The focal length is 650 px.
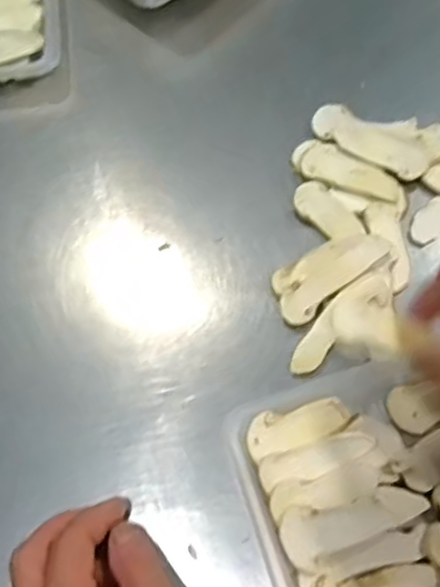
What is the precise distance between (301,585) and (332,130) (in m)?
0.30

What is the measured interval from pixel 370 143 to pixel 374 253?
9.6 cm

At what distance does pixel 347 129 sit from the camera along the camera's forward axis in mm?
454

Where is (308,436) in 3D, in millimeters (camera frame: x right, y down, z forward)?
(48, 77, 341)

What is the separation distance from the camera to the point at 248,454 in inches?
13.29

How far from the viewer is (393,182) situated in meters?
0.43

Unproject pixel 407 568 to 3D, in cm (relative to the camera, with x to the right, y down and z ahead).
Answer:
(9.6, 14.1, 32.1)

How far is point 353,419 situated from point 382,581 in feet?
0.27

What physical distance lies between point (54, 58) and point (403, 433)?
0.36 metres

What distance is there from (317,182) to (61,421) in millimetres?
251

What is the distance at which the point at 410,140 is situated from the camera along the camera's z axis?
439mm

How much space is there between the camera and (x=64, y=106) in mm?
497

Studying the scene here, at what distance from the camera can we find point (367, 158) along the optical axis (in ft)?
1.46

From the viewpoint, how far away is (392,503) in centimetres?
33.3

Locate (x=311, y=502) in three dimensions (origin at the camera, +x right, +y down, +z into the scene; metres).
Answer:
(0.048, 0.107, 0.326)

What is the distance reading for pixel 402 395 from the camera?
0.36 metres

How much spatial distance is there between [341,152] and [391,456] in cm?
21.2

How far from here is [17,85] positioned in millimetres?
499
